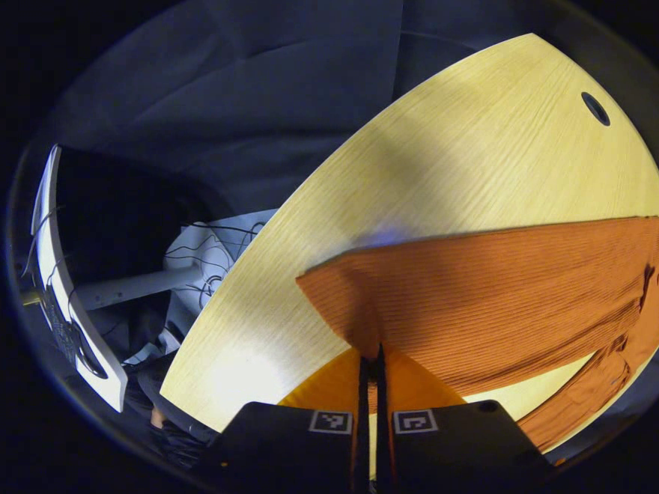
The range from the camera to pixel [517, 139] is 0.11m.
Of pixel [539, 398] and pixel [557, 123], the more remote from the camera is pixel [539, 398].
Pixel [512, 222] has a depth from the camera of 0.12m.
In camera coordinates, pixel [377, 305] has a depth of 0.13m.
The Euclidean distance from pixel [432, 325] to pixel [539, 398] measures 0.20m.
